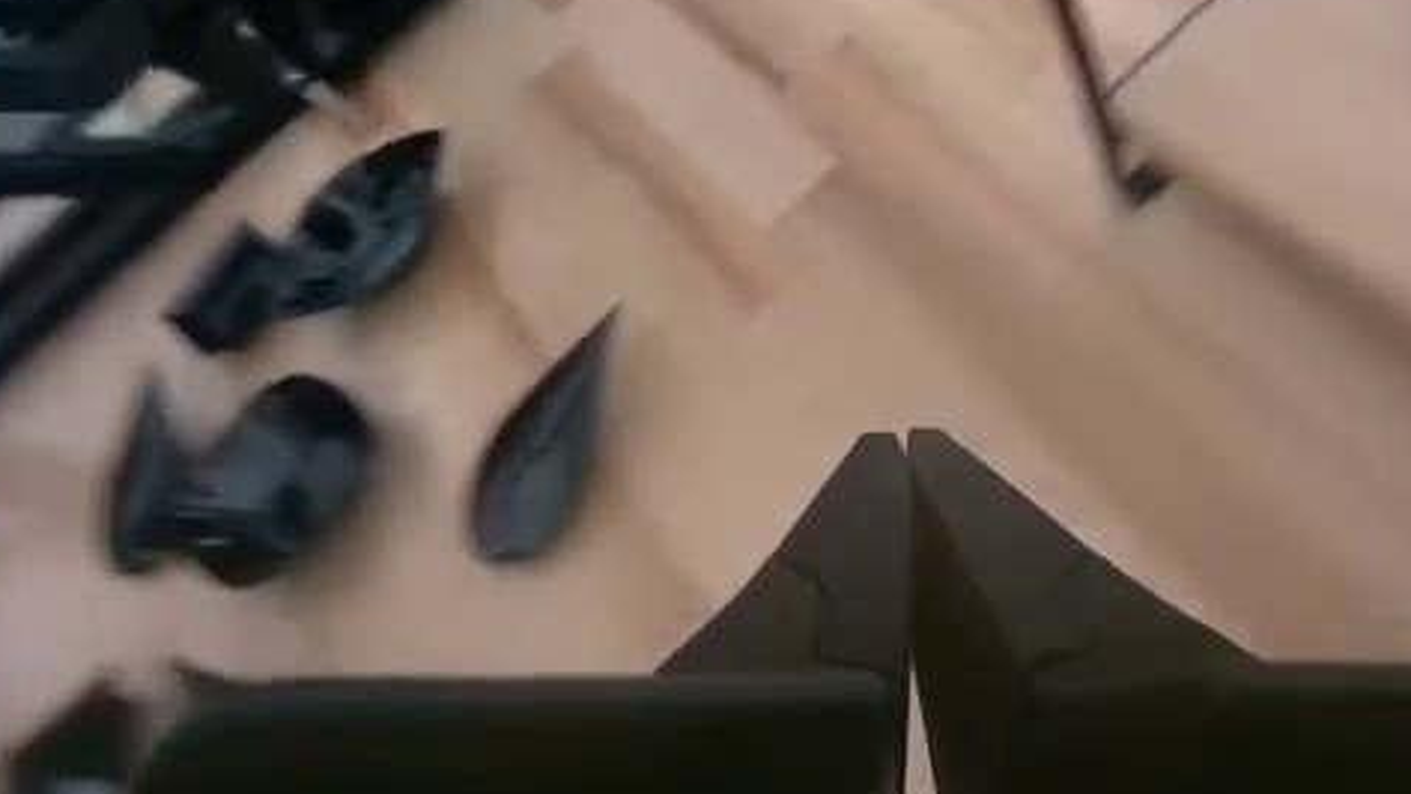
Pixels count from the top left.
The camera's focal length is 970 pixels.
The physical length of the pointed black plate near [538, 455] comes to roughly 83 millimeters.
